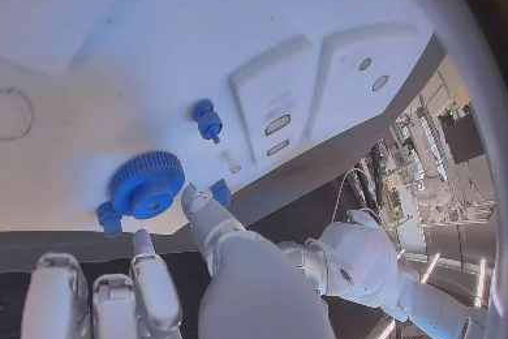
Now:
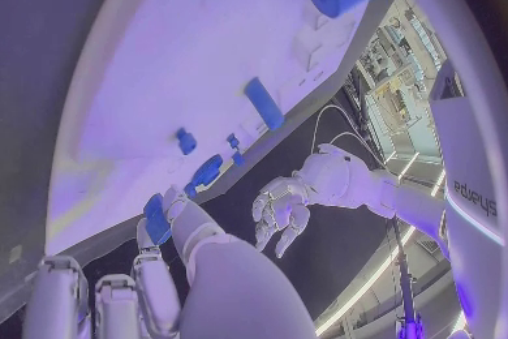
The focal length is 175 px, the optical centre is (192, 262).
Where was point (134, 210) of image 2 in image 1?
out of view
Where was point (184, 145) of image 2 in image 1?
moved
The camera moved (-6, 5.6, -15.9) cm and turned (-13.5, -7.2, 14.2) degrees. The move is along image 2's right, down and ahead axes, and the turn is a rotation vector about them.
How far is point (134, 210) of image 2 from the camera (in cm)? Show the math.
Match in image 1: out of view, so can't triangulate
Depth ≈ 22.8 cm
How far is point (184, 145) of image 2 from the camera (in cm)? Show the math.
Match in image 1: it moved, so can't triangulate
Depth ≈ 11.5 cm
